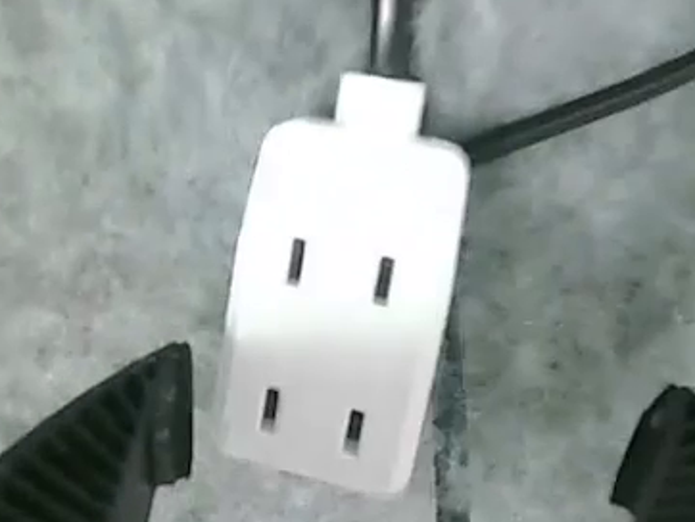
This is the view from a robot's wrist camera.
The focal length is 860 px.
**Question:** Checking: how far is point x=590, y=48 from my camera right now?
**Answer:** 0.129 m

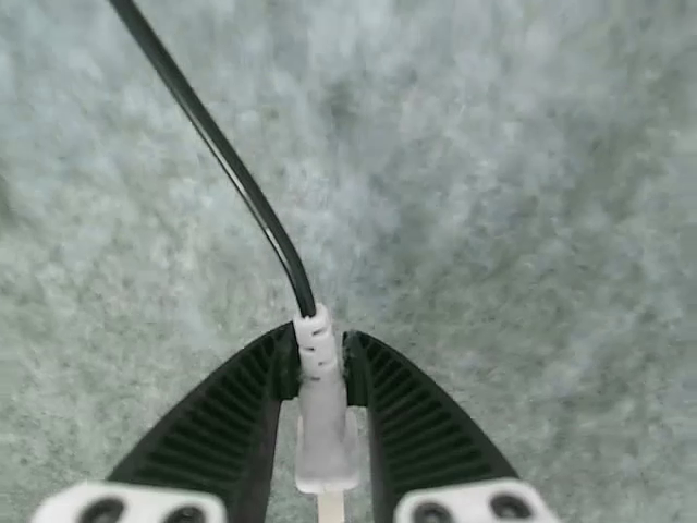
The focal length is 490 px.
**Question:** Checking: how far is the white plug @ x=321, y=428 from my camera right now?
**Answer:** 0.119 m

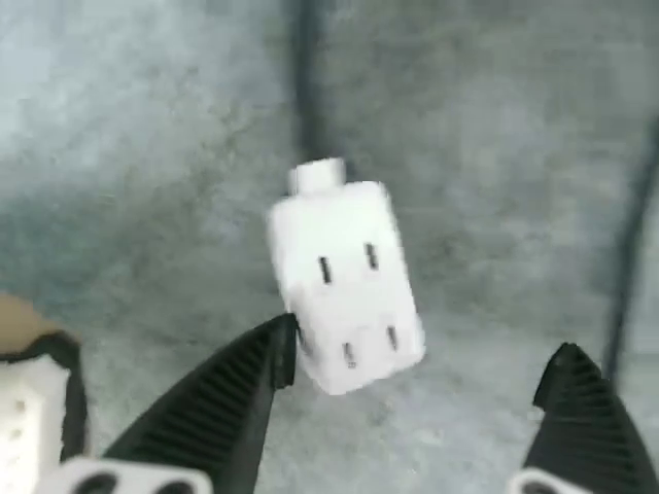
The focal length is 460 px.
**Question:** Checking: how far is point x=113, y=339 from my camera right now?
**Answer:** 0.144 m

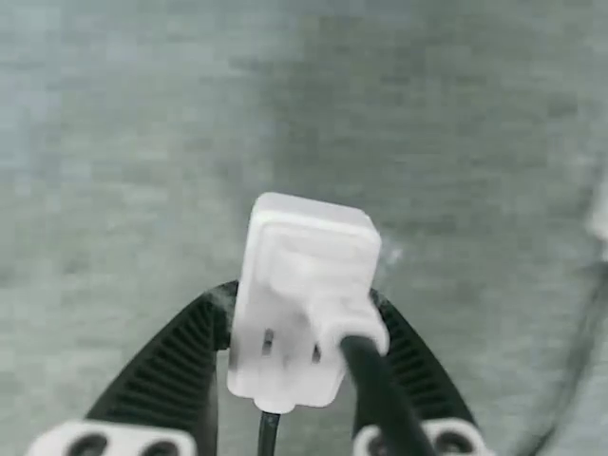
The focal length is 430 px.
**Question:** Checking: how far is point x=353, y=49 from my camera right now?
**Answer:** 0.134 m

